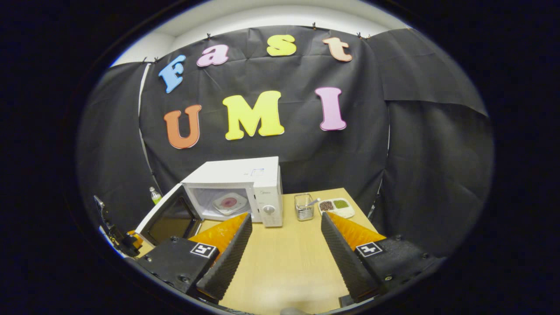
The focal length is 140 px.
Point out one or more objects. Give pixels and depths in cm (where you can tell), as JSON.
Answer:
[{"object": "microwave", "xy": [245, 186], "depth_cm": 48.3}, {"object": "wire cup", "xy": [303, 206]}, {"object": "divided food tray", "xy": [337, 206], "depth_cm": 60.5}]

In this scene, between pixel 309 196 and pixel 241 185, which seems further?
pixel 309 196

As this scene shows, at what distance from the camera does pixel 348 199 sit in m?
0.675

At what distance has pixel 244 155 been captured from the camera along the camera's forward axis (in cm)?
86.5

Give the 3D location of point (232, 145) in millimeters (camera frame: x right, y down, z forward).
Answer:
(-305, -109, 833)

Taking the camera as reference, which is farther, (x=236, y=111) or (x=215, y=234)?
(x=236, y=111)

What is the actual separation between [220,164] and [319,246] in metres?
0.645

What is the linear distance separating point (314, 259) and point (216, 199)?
54.9 cm

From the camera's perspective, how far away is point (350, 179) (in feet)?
2.973

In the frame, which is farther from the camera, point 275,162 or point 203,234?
point 275,162

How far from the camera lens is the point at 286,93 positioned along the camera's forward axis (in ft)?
2.487

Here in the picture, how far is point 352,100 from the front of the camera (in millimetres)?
736

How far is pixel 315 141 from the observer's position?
83.4 cm

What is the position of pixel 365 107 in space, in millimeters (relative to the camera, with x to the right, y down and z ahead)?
(556, -402, 743)

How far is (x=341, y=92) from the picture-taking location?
0.723m

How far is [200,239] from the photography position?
78mm

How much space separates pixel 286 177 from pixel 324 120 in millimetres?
483

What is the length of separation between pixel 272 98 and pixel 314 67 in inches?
14.70
